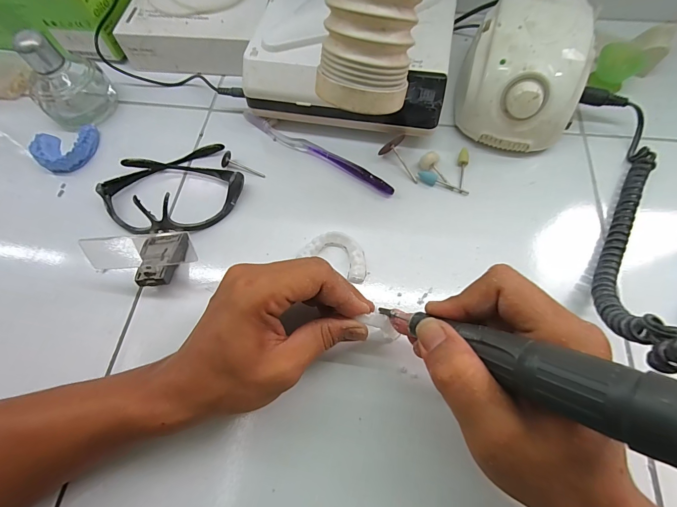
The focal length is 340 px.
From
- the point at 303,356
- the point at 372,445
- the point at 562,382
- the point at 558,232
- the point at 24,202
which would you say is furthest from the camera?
the point at 24,202

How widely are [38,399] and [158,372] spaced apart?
0.079 meters

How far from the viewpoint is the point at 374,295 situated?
28.5 centimetres

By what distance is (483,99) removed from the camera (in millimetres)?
313

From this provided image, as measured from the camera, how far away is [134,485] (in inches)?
9.49

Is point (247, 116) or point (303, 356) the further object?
point (247, 116)

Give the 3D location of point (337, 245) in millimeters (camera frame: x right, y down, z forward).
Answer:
(-1, -7, 303)

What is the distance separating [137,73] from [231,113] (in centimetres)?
14.9

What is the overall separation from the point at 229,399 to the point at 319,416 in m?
0.078

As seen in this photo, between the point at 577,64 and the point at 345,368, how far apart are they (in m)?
0.323

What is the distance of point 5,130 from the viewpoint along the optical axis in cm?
43.4

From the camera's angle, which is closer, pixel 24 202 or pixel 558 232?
pixel 558 232

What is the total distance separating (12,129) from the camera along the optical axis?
0.440 m

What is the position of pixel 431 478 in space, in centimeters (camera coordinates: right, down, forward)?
(6.4, 15.5, 23.2)

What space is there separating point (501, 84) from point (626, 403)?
279mm

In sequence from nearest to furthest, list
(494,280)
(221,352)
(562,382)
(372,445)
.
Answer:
(562,382) < (494,280) < (221,352) < (372,445)

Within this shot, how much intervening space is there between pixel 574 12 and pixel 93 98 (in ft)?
1.594

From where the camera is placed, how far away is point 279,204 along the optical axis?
328 millimetres

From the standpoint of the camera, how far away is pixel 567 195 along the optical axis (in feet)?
1.038

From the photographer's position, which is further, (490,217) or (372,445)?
(490,217)

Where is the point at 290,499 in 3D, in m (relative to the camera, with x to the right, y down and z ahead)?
(-0.033, 0.169, 0.231)

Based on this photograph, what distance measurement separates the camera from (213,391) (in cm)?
20.1

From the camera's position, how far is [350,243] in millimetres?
299
